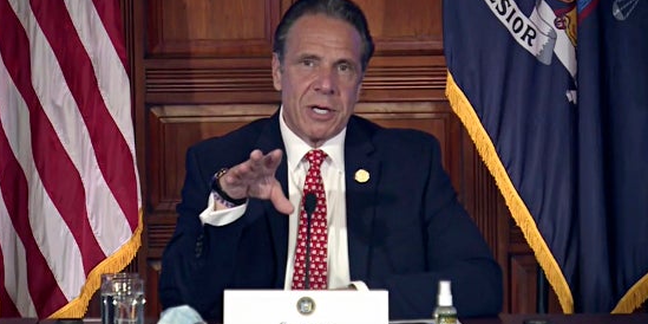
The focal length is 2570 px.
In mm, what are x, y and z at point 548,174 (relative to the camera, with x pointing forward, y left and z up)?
(8325, -726, -40)

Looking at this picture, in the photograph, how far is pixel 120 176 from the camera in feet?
26.8

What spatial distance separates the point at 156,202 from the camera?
8.47 meters

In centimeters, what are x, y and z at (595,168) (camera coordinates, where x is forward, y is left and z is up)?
(818, -86, -2)

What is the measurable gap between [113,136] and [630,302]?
1778 millimetres

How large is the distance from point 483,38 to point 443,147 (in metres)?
0.42

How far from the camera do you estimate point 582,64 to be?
319 inches

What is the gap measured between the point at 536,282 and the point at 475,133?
2.15ft

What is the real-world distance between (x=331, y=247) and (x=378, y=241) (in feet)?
0.53

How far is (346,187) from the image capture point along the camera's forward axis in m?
7.89

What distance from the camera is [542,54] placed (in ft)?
27.2

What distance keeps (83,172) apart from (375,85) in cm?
99

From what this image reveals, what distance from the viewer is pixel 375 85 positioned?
8353mm

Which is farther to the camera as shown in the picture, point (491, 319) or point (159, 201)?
point (159, 201)

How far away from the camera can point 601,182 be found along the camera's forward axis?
27.0 feet

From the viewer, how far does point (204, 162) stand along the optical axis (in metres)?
8.02

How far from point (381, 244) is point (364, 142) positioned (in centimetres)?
34

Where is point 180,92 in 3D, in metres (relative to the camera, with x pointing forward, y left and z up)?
(8.41, 0.47, 0.23)

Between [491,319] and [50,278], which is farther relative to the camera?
[50,278]

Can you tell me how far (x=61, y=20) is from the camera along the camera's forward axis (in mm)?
8128
